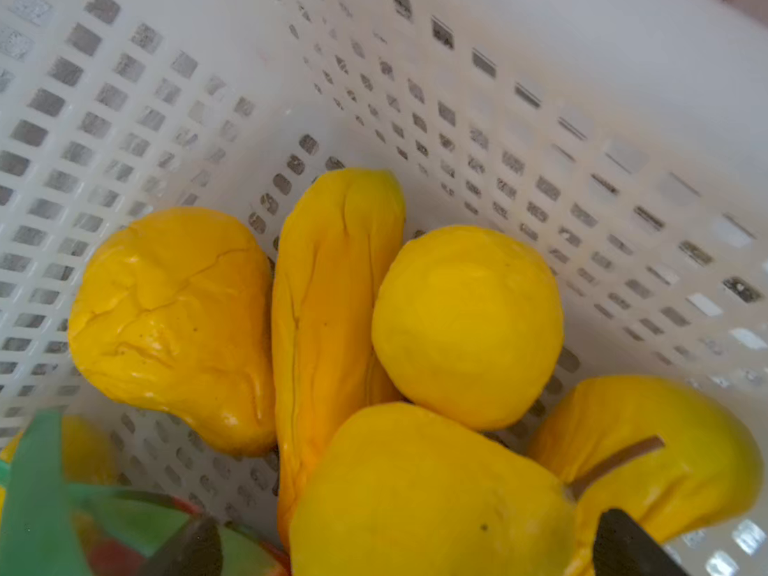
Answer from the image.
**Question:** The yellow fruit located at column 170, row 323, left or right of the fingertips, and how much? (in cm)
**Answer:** From here, 6.6 cm to the left.

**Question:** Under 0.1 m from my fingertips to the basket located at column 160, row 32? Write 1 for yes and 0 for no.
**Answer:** 0

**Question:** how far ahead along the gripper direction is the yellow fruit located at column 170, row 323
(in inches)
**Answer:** 2.1 in along the approach axis.

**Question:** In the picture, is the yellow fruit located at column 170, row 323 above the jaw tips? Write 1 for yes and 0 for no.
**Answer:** 1.

